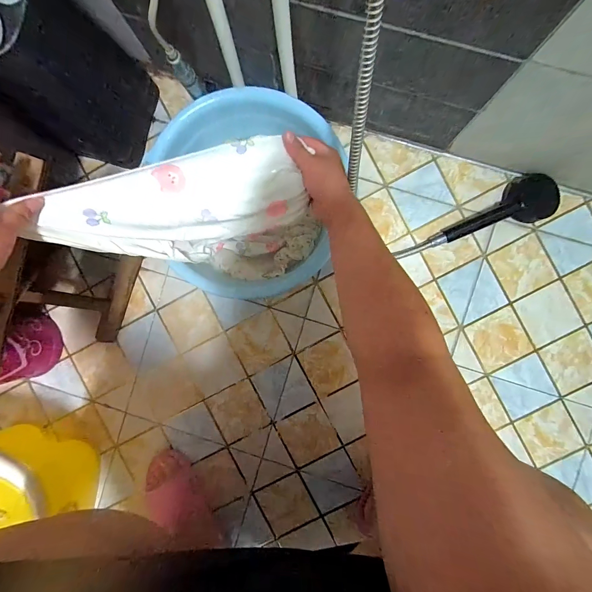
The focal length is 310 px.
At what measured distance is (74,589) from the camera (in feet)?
1.19

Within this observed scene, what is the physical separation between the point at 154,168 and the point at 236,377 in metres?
0.42

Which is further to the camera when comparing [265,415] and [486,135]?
[265,415]

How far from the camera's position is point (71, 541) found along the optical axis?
14.86 inches

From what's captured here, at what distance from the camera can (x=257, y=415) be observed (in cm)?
63.5

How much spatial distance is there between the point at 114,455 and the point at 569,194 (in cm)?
105.0

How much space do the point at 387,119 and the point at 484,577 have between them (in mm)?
594

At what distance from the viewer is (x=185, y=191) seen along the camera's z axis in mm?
390

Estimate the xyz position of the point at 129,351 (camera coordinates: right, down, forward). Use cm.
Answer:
(-35.1, 11.6, 64.7)

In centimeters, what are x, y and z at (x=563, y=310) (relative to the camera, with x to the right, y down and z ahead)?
(50.9, 2.7, 58.4)

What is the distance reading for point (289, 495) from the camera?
63.8 cm

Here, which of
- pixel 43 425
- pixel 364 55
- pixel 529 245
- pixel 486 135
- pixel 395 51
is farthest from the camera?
pixel 43 425

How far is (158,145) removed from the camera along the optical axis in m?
0.51

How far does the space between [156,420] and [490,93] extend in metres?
0.82

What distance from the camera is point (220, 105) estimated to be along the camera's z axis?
0.50 metres

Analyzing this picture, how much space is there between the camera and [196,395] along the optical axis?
646mm

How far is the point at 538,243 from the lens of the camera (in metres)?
0.60

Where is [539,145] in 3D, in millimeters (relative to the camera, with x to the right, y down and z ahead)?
(411, -253, 518)

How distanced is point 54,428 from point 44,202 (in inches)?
21.58

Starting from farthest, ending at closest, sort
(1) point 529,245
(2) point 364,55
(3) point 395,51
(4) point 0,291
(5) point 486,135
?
(1) point 529,245 → (5) point 486,135 → (3) point 395,51 → (4) point 0,291 → (2) point 364,55

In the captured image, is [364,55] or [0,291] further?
[0,291]

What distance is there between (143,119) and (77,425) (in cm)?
64.4

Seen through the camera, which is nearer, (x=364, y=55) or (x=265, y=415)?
(x=364, y=55)
